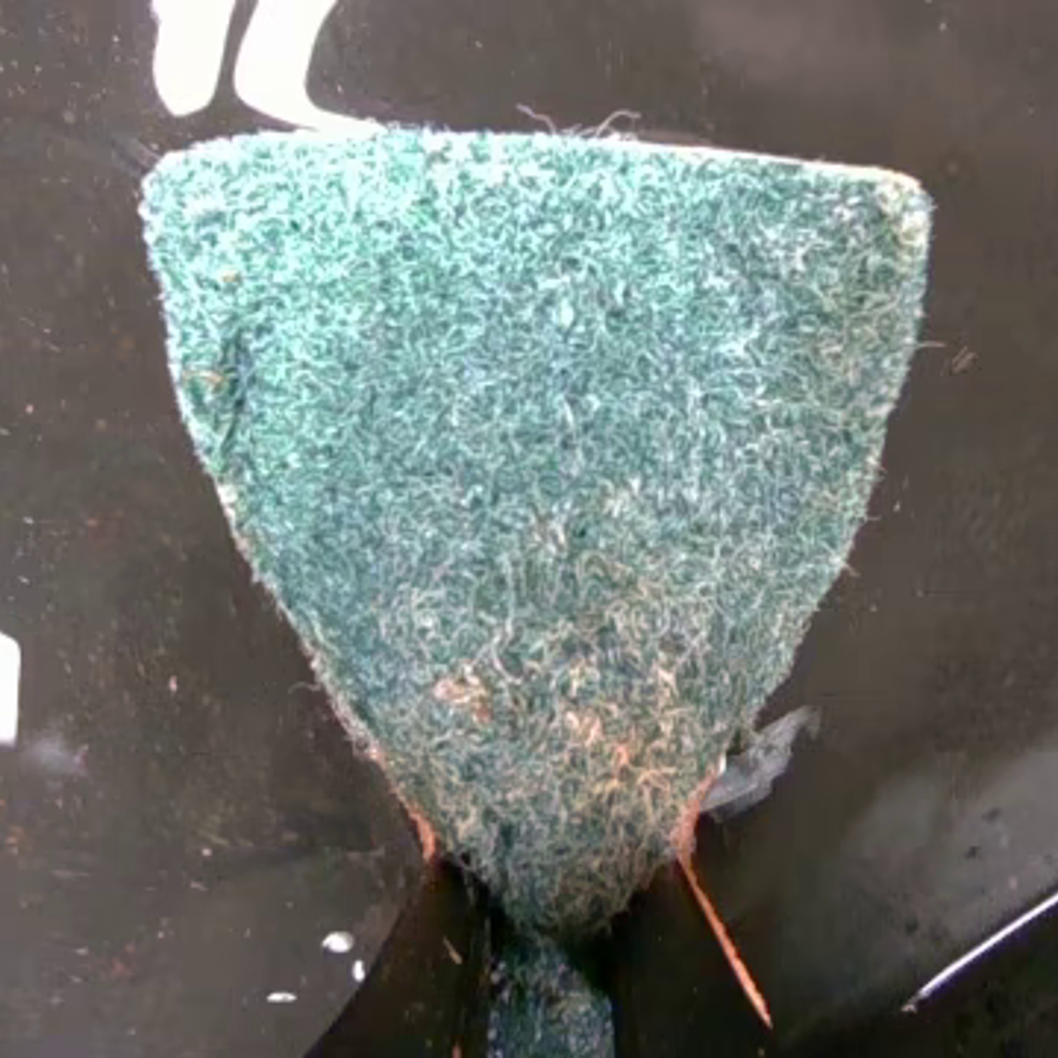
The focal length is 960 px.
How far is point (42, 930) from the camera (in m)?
0.101
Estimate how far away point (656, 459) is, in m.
0.074
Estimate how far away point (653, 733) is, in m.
0.078
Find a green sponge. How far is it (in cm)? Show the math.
Pixel: (542, 342)
Edges: (516, 914), (538, 136)
Size in the image = sqrt((538 - 516)^2 + (914 - 136)^2) = 778 px
Physical size: about 6.2 cm
Distance = focal length * physical size / size in the image = 960 * 6.2 / 778 = 7.7 cm
